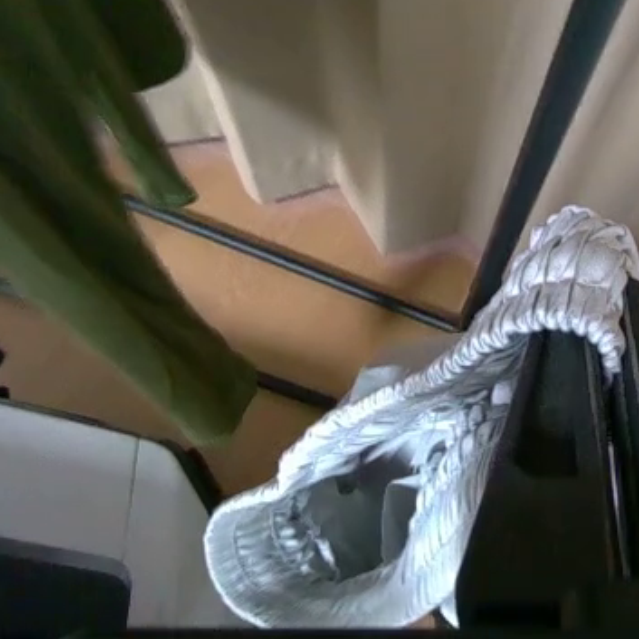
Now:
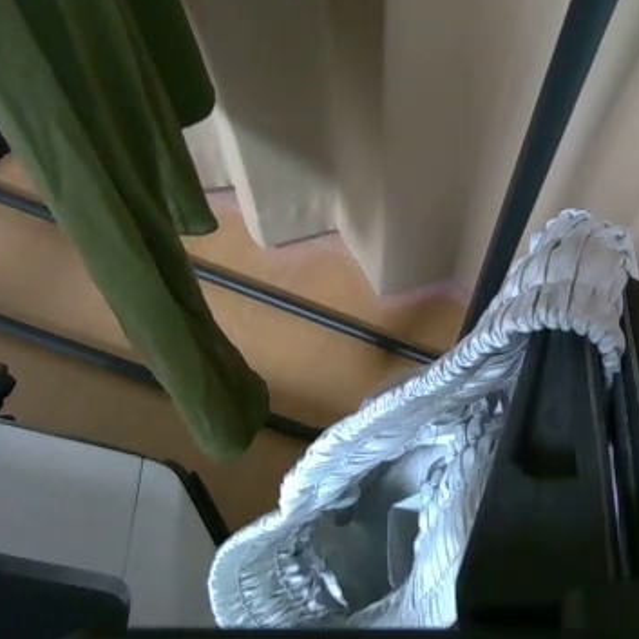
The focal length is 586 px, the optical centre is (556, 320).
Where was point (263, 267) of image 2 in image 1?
[261, 222]
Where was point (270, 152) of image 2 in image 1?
[262, 105]
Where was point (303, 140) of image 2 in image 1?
[296, 90]
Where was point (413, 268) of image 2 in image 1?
[417, 227]
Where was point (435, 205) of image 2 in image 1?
[439, 163]
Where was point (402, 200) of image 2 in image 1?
[404, 157]
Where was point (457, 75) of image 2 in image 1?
[460, 23]
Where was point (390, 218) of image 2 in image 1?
[391, 176]
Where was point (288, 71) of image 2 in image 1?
[276, 15]
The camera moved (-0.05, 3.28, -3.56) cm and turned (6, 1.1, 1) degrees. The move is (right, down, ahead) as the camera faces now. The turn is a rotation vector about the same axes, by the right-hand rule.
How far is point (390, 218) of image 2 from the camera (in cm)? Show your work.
Same point in image 1: (391, 176)
Lens distortion: small
Without the rotation = (391, 176) rotated by (-6, -1.1, -1) degrees = (380, 242)
Parallax in y = 242 - 218 = 24 px
Pixels from centre = 242 - 320 = -78 px
Depth = (focal length * move down - pixels from centre * move ahead) / parallax = (586 * 3.28 - (-78) * (-3.56)) / 24 = (1922.08 - 277.68) / 24 = 1644.4 / 24 = 68.5 cm
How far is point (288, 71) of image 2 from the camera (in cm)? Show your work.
Same point in image 1: (276, 15)
Lens distortion: too large to triangulate
Estimated depth: about 59.2 cm
